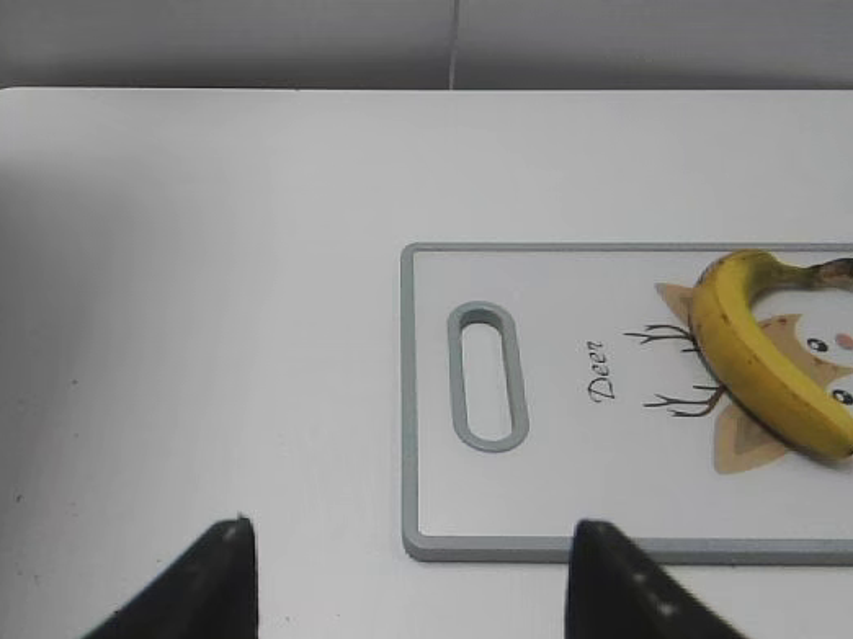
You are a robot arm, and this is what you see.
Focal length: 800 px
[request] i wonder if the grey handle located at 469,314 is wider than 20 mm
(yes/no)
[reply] yes
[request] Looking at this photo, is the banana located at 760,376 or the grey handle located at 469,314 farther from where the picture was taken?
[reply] the grey handle
